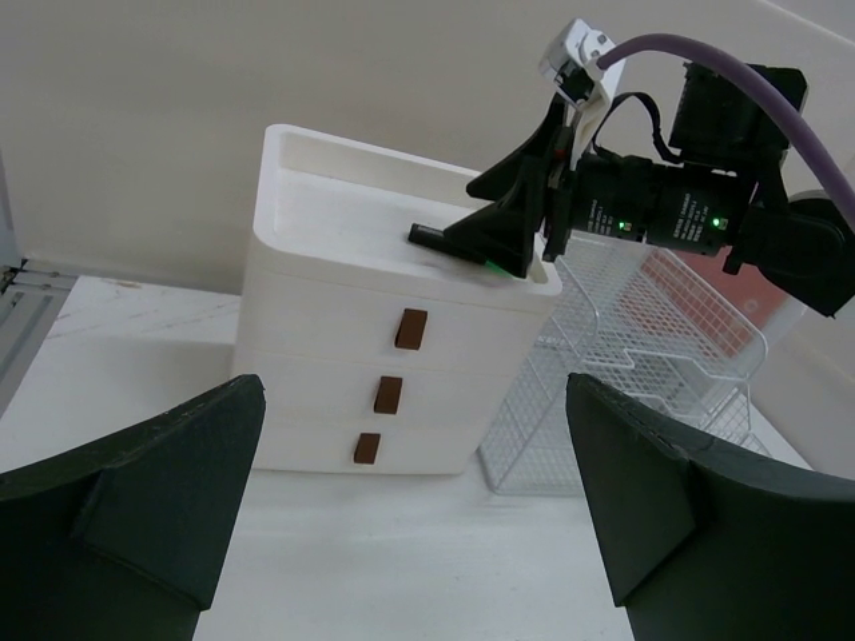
Question: How far away is the brown handle at (410, 330) from the hand's fingertips in mm? No need to be exact.
Answer: 283 millimetres

